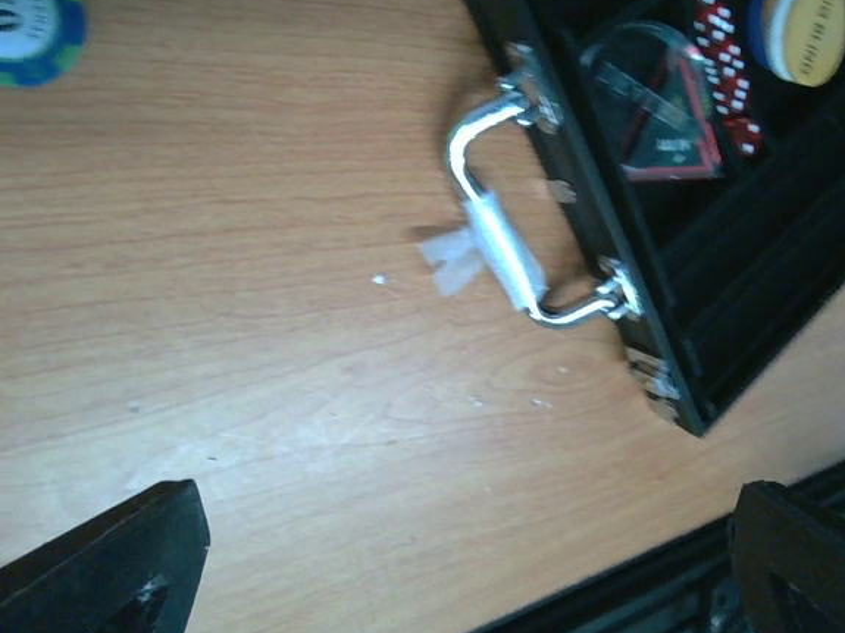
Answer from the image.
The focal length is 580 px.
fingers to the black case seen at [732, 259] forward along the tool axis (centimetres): 21.3
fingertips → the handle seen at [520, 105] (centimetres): 15.8
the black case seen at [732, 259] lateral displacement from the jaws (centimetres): right: 13.8
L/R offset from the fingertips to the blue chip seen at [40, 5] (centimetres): left: 11.7
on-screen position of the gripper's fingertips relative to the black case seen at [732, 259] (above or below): below
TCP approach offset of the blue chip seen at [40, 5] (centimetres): 10.3
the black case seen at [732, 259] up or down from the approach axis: down
